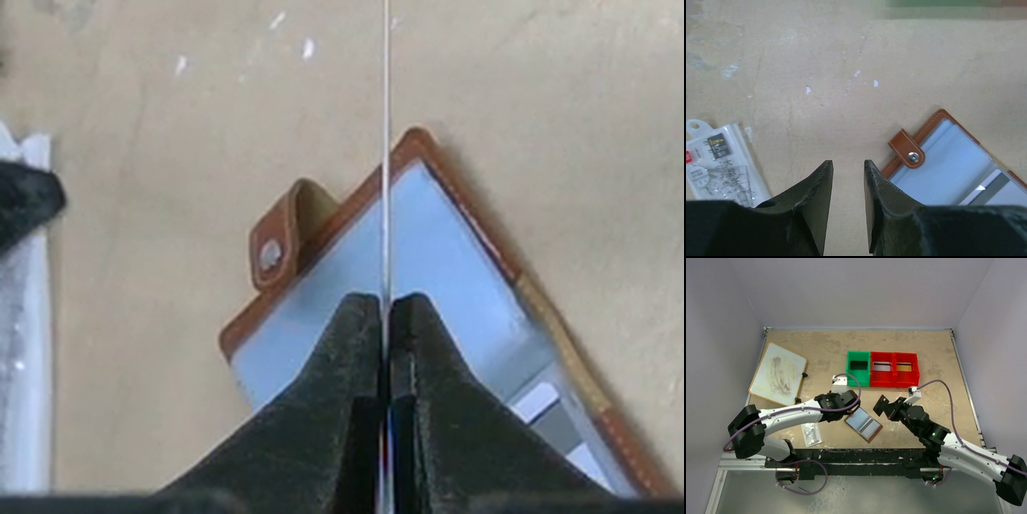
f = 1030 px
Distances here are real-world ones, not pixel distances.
The distance from the point at [525, 229] to the point at [540, 190] is 1.2 cm.
Of the point at [74, 450] and the point at [514, 134], nearest the camera position is the point at [514, 134].
The point at [211, 6] sits 39.3 cm from the camera.
In camera coordinates, the point at [540, 190] has a depth of 27.7 cm.
The distance between the lens and the point at [525, 229] is 27.9 cm.
In this image, the depth of the point at [51, 290] is roughly 44.1 cm.
